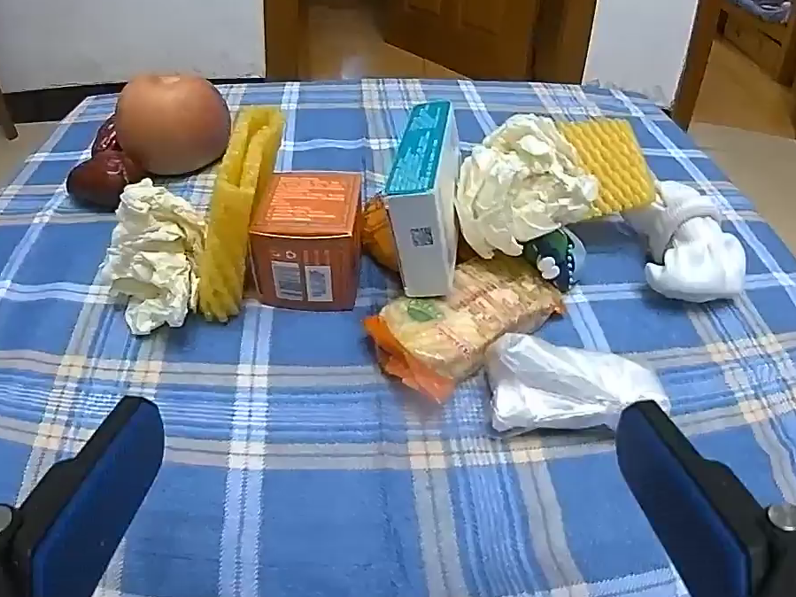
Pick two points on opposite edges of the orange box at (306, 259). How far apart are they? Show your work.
Physical span ~ 6.4 cm
Edge pixels: (306, 172), (306, 310)
Span in the image = 310 - 172 = 138 px
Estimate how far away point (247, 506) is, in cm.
16.9
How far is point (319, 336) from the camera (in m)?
0.236
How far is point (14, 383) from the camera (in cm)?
19.7
